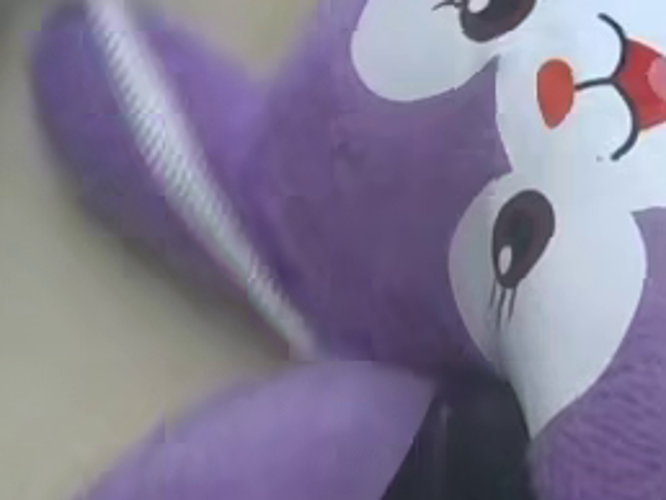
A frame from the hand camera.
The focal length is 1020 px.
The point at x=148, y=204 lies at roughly 5 in from the camera.
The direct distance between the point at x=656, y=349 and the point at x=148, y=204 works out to 3 in.
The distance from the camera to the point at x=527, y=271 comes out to 3 in.
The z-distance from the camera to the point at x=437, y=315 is 4 in.
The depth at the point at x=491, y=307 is 3 in.
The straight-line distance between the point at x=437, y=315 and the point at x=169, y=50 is 2 in.
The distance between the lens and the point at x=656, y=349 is 3 in.
